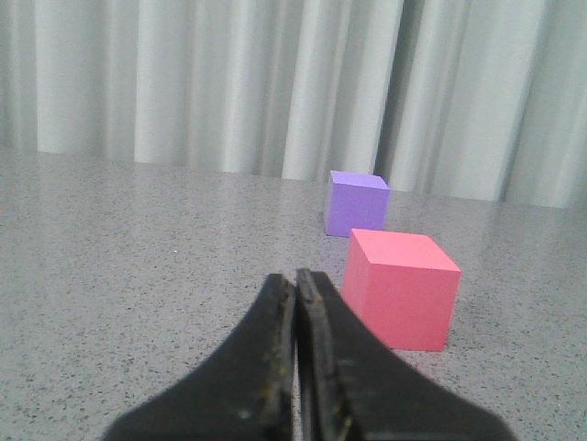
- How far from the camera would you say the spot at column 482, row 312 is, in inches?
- 14.4 inches.
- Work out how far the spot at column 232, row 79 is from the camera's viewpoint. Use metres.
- 0.674 metres.
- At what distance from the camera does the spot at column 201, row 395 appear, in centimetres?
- 6.4 centimetres.
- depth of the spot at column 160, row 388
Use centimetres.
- 24.1 centimetres.
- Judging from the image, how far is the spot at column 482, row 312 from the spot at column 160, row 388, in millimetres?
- 257 millimetres.
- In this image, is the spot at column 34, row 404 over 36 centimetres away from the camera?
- No.
